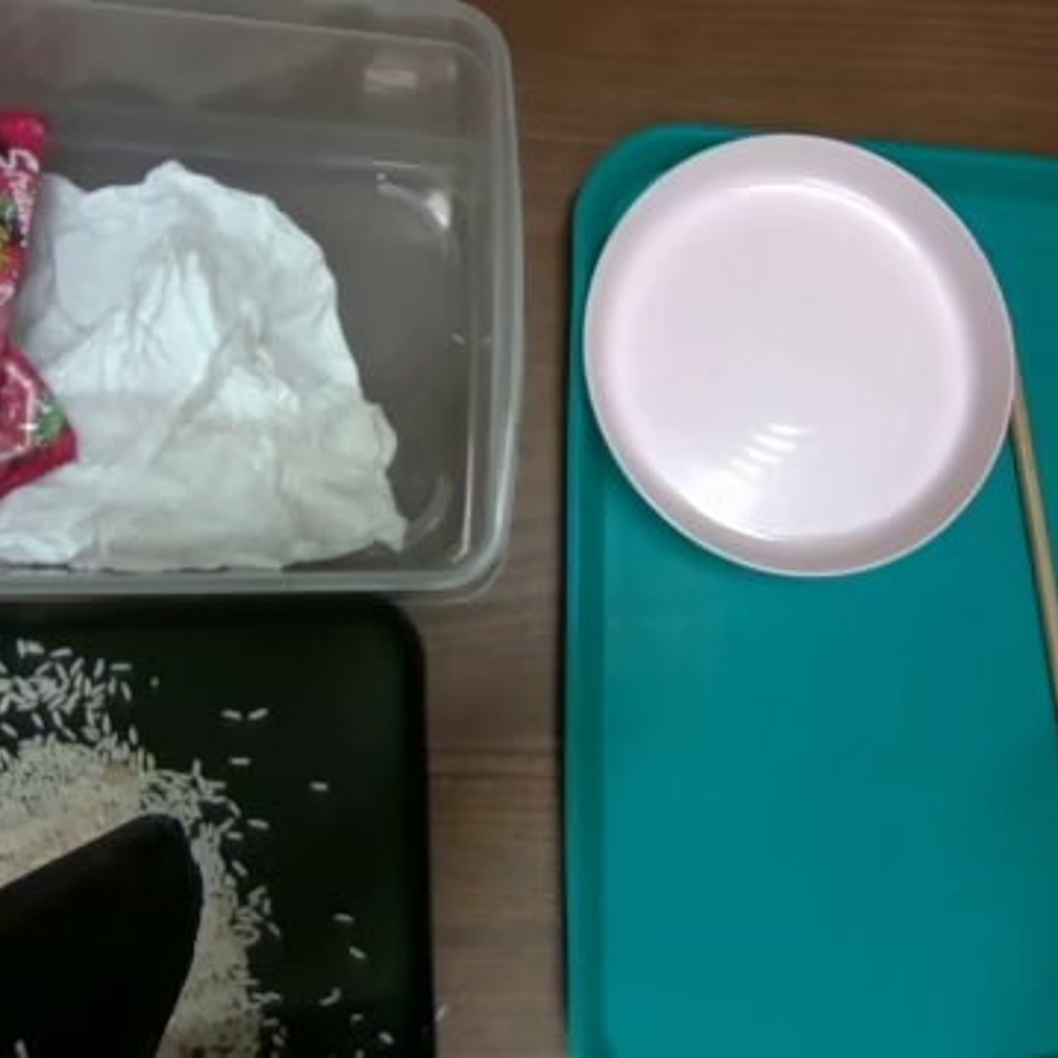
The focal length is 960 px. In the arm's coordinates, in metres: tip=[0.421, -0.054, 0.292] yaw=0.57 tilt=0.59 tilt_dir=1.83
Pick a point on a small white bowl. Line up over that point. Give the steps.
Small white bowl: at (794, 312)
Spot straight below the gripper: (505, 687)
Error right in the image ≈ 0.120 m
Error up in the image ≈ 0.161 m
Image right, in the arm's axes = (cos(yaw), sin(yaw)) = (cos(0.57), sin(0.57)) = (0.842, 0.540)
Image up, in the arm's axes = (-sin(yaw), cos(yaw)) = (-0.540, 0.842)
Move = error right × image right + error up × image up = 0.120 × (0.842, 0.540) + 0.161 × (-0.540, 0.842) = (0.014, 0.200) m
Goal = tip + move = (0.421, -0.054) + (0.014, 0.200) = (0.435, 0.146) m
Length of the move = √(0.014² + 0.200²) = 0.200 m
Lined up before the move (within 0.02 m)? 0.200 ≥ 0.02, so no
